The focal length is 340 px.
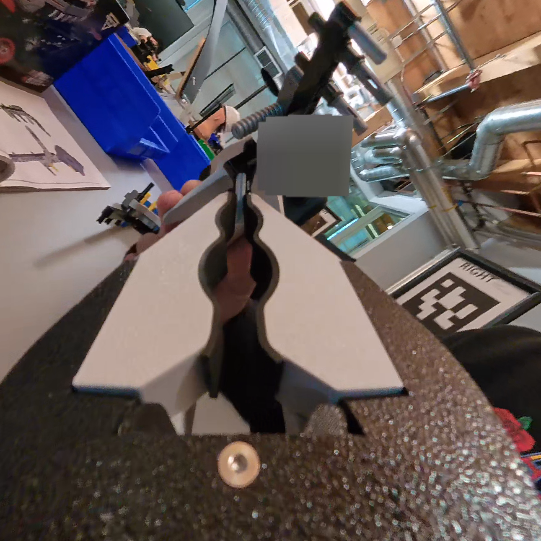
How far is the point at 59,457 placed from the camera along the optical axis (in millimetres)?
55

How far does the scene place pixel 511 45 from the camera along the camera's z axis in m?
2.89

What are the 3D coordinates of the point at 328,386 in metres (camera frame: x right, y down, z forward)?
(0.011, 0.021, 0.069)

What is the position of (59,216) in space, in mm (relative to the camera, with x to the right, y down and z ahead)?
(-173, -45, 256)

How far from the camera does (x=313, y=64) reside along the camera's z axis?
11.5 cm

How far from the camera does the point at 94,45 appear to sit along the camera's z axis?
347 mm

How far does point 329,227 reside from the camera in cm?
202.2

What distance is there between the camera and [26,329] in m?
0.17

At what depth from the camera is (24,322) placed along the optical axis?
17.2 cm

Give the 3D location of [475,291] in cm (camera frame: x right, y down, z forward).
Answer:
(43.4, 3.5, 77.8)

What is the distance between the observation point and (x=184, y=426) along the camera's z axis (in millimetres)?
250

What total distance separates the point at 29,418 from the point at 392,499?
0.196ft

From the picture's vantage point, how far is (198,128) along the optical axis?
104.81 inches
